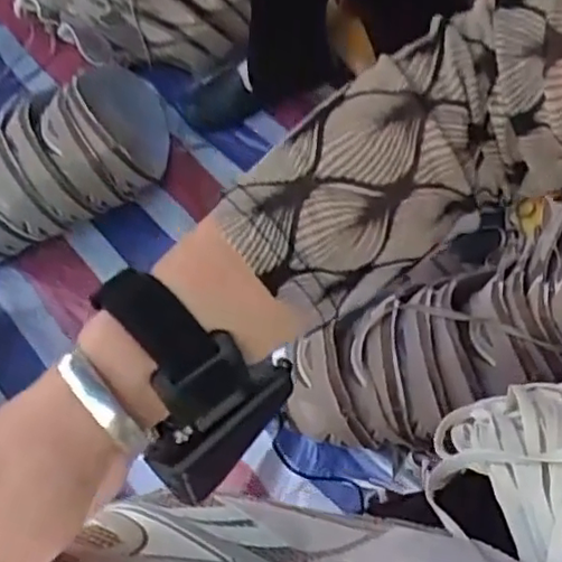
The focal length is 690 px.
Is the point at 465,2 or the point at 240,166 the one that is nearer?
the point at 240,166

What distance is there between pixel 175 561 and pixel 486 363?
1.756 feet

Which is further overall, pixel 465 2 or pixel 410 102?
pixel 465 2

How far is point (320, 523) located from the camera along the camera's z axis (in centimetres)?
33.9

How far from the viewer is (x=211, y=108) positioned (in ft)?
4.149

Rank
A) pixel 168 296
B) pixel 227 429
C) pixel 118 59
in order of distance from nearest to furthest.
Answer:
1. pixel 168 296
2. pixel 227 429
3. pixel 118 59

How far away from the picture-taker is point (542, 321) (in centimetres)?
72.8

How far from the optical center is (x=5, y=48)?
146.3 cm

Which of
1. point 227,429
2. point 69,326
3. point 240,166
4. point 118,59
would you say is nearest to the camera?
point 227,429

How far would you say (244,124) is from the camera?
50.37 inches

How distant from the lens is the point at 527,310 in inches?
28.89

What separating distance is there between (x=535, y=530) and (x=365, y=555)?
0.084 m

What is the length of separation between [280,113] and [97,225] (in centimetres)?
38.9

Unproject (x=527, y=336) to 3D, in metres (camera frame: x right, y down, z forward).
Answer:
(0.271, 0.060, 0.731)

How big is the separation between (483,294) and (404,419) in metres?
0.172

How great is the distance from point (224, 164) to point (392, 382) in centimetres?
60.6

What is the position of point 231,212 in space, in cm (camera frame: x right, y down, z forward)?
(-1.8, -2.6, 26.8)

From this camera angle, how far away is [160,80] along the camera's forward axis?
1359 millimetres

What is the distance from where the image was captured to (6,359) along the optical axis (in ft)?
3.270

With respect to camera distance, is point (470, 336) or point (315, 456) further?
point (315, 456)

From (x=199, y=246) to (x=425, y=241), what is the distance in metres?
0.095

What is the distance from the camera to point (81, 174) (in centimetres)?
106.2

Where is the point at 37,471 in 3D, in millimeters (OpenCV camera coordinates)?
(-82, 65, 238)
